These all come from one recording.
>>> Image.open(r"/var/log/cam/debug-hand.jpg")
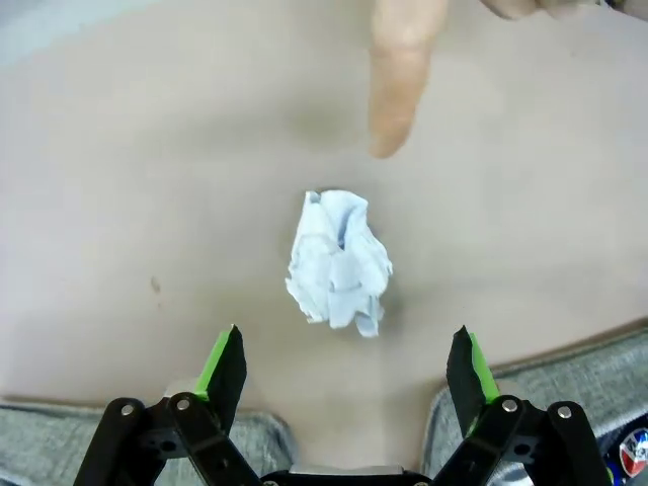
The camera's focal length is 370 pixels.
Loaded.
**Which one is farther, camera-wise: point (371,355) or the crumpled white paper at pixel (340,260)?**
point (371,355)

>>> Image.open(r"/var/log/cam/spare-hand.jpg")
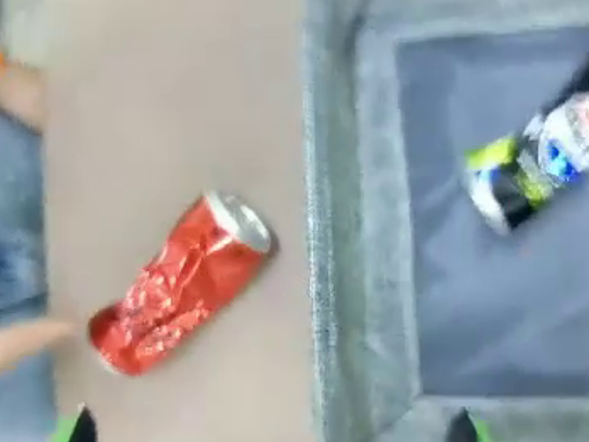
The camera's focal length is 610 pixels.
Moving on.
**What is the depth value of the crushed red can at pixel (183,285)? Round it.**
approx. 35 cm

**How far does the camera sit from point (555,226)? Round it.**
approx. 31 cm

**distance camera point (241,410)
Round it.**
approx. 38 cm

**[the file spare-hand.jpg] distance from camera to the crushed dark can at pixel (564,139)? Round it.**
approx. 28 cm

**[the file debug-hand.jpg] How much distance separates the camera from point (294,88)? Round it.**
approx. 18 cm

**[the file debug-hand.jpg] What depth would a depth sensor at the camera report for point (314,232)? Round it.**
approx. 16 cm

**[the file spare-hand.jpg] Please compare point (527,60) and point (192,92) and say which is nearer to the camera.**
point (527,60)

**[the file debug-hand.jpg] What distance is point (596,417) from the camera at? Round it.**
approx. 15 cm

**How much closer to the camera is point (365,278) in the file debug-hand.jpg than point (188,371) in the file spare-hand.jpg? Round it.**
23 cm

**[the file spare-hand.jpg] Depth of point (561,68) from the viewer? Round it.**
approx. 32 cm

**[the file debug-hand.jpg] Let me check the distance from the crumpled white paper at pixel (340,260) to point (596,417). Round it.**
approx. 17 cm

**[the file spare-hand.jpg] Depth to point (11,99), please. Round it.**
approx. 52 cm

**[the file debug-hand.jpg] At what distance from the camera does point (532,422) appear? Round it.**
approx. 8 cm

